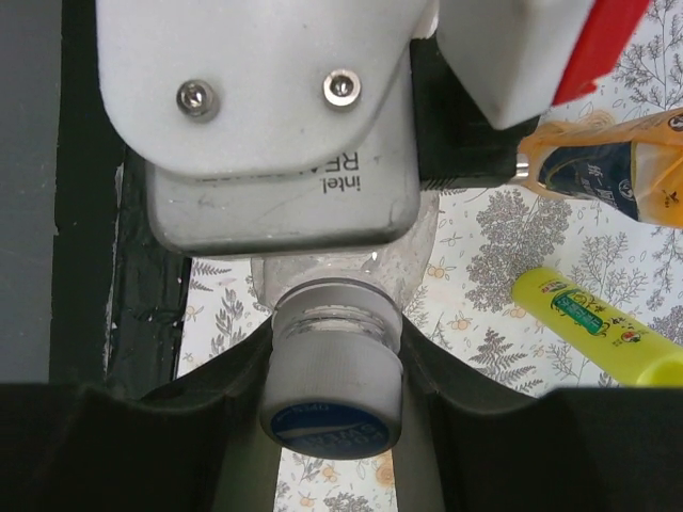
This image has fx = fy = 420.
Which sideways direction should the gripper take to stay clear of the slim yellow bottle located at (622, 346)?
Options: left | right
left
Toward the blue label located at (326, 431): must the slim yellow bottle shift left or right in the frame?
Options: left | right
left
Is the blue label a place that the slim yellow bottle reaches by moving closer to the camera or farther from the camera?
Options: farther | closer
closer
